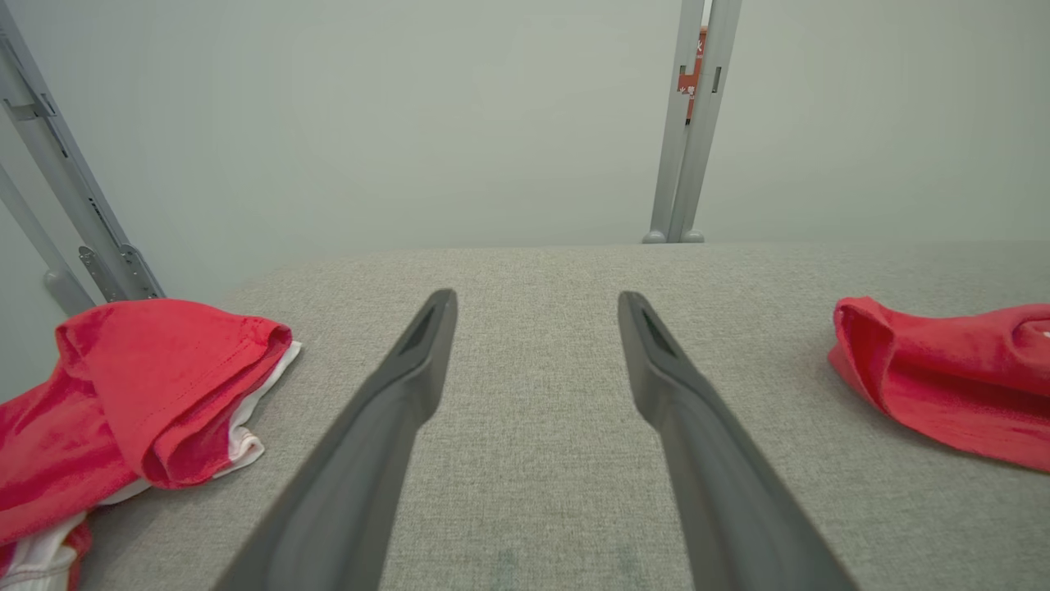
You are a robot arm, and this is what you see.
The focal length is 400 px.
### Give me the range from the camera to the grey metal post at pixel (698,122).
about 60.2cm

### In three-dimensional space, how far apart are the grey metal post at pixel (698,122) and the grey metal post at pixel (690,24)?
about 13.4cm

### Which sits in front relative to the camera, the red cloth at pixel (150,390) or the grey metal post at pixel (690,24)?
the red cloth

